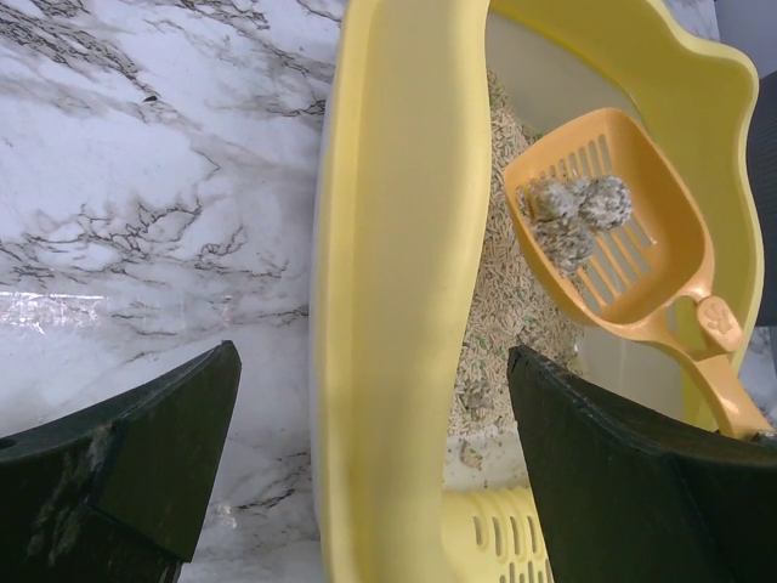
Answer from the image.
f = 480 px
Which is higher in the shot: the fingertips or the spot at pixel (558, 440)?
the fingertips
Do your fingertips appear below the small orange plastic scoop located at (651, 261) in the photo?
yes
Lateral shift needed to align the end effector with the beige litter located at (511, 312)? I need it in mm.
right 94 millimetres
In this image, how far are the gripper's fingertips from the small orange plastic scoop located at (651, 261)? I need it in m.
0.181 metres
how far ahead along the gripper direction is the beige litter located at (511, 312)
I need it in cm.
13.2 centimetres
